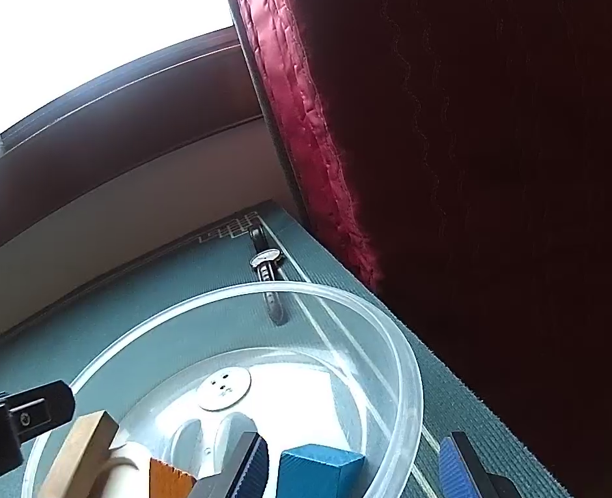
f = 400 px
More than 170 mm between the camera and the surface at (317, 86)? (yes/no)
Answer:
Yes.
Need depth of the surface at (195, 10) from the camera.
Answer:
598 mm.
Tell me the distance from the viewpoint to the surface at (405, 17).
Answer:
276 mm.
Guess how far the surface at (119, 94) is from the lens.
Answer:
469 mm.
